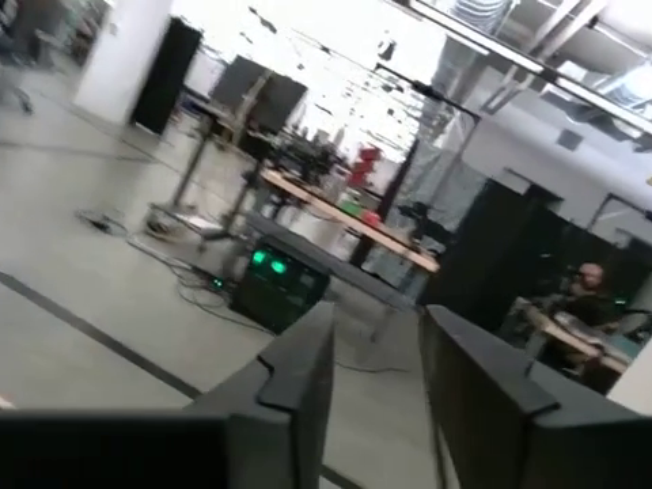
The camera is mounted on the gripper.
Input: Looking at this photo, is the surface at (x=45, y=196) or the surface at (x=605, y=189) farther from where the picture was taken?
Output: The surface at (x=605, y=189).
Input: Is the surface at (x=246, y=163) farther from the camera than the surface at (x=485, y=148)? Answer yes or no.
Output: No.
Input: What's the depth of the surface at (x=228, y=242) in this frame, in m?
Output: About 3.62 m.
